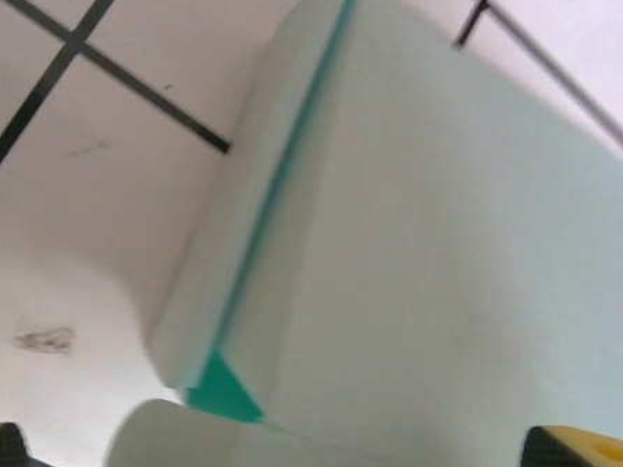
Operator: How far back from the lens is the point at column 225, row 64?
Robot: about 6.3 inches
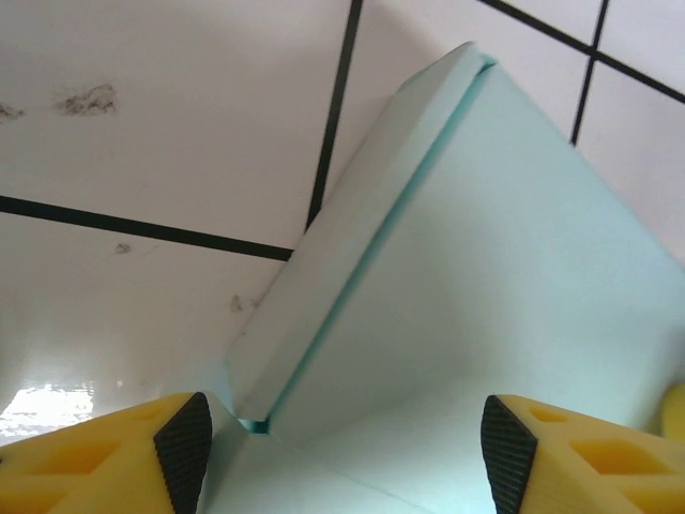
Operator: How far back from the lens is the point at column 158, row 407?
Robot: about 3.2 inches
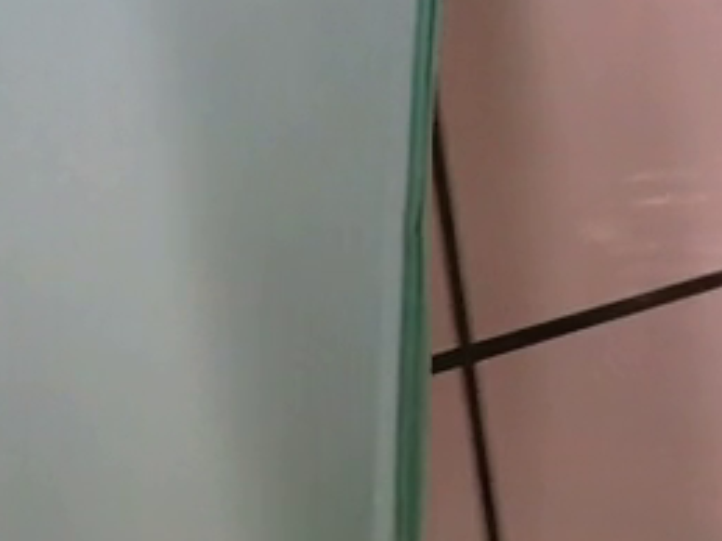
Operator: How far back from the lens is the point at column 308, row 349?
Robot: about 4.3 inches
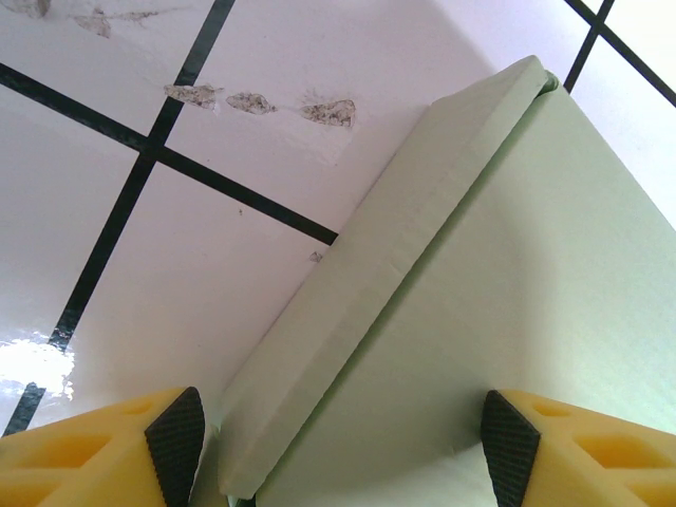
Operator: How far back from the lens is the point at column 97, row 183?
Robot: about 3.7 inches
